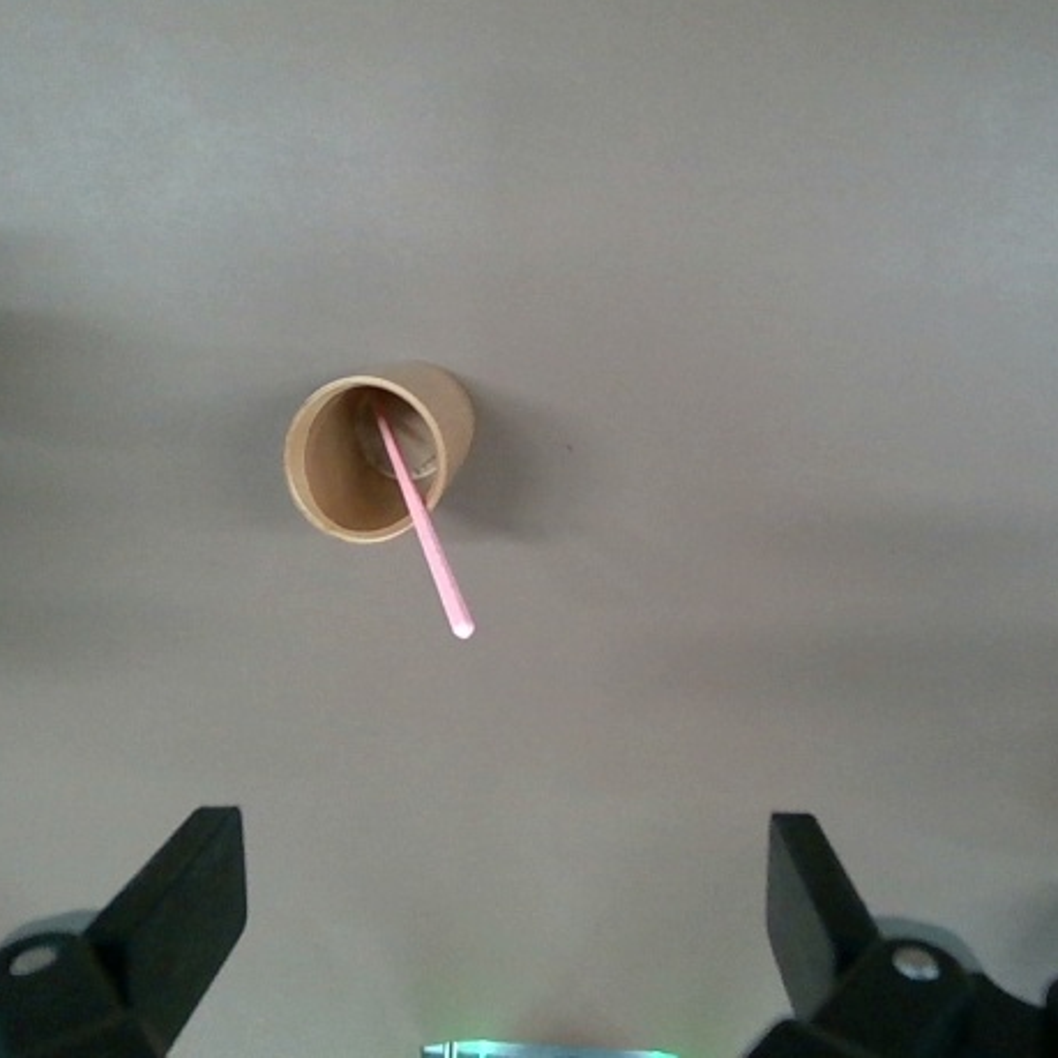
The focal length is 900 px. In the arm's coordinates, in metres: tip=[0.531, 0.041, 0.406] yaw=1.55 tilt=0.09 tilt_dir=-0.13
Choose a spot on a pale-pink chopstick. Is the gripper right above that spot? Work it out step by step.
Pale-pink chopstick: at (448, 591)
Where the gripper would land: (556, 473)
Offset right in the image ≈ -0.041 m
Offset up in the image ≈ -0.015 m
Image right, in the arm's axes = (cos(yaw), sin(yaw)) = (cos(1.55), sin(1.55)) = (0.021, 1.000)
Image up, in the arm's axes = (-sin(yaw), cos(yaw)) = (-1.000, 0.021)
Move = offset right × image right + offset up × image up = -0.041 × (0.021, 1.000) + (-0.015) × (-1.000, 0.021) = (0.014, -0.041) m
Goal = tip + move = (0.531, 0.041) + (0.014, -0.041) = (0.545, 0.000) m
Distance to move = √(0.014² + (-0.041)²) = 0.043 m
Lined up (within 0.02 m)? 0.043 ≥ 0.02, so no
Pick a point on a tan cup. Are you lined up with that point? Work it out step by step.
Tan cup: at (335, 464)
Where the gripper would land: (556, 473)
Offset right in the image ≈ -0.117 m
Offset up in the image ≈ 0.019 m
Image right, in the arm's axes = (cos(yaw), sin(yaw)) = (cos(1.55), sin(1.55)) = (0.021, 1.000)
Image up, in the arm's axes = (-sin(yaw), cos(yaw)) = (-1.000, 0.021)
Move = offset right × image right + offset up × image up = -0.117 × (0.021, 1.000) + 0.019 × (-1.000, 0.021) = (-0.021, -0.117) m
Goal = tip + move = (0.531, 0.041) + (-0.021, -0.117) = (0.510, -0.076) m
Distance to move = √((-0.021)² + (-0.117)²) = 0.119 m
Lined up (within 0.02 m)? 0.119 ≥ 0.02, so no
